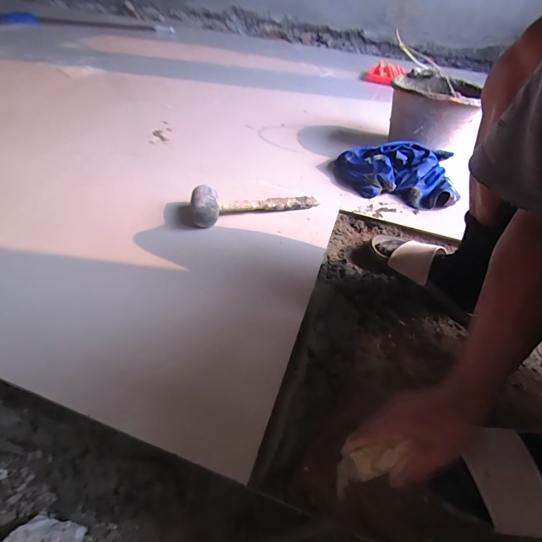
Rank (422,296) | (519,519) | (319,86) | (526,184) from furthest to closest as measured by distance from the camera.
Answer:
1. (319,86)
2. (422,296)
3. (519,519)
4. (526,184)

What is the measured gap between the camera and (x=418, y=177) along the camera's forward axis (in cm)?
77.4

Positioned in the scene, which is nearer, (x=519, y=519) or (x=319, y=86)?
(x=519, y=519)

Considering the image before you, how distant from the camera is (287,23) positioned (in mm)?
2212

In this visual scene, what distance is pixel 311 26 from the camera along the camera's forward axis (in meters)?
2.046

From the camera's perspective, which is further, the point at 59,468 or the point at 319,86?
the point at 319,86

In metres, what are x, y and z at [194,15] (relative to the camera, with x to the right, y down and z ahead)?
(-0.556, -1.865, 2.240)

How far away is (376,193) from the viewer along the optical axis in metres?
0.781

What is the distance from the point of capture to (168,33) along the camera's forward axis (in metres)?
2.002

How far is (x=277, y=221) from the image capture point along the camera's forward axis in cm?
70.0

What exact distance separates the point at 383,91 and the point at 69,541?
172.9cm

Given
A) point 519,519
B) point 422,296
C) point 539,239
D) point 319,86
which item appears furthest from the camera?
point 319,86

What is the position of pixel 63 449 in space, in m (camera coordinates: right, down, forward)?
(-0.258, 0.222, 0.381)

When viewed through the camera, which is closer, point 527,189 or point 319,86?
point 527,189

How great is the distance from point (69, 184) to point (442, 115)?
38.22 inches

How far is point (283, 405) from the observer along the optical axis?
0.416 m

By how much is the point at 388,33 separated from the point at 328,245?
2.066 metres

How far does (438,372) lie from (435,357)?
0.030m

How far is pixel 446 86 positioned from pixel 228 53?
1.355m

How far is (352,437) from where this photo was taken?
1.108ft

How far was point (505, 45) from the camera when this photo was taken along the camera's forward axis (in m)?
1.883

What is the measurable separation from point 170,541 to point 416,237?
0.692 metres

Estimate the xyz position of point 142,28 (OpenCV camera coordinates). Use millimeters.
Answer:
(-819, -1547, 1959)
